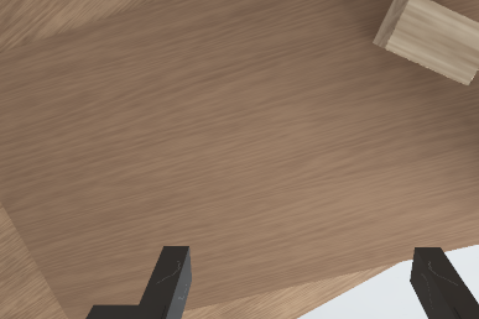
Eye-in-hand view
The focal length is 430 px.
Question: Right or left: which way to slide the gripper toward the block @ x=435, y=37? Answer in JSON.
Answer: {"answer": "right"}

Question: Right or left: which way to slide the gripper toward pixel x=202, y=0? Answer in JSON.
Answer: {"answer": "left"}

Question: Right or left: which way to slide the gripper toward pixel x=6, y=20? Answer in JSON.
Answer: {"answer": "left"}

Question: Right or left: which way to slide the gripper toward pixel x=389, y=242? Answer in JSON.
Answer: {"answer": "right"}

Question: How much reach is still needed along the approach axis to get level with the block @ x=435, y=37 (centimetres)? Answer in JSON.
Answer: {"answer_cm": 19.4}

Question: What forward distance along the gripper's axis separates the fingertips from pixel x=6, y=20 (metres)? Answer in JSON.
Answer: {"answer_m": 0.248}

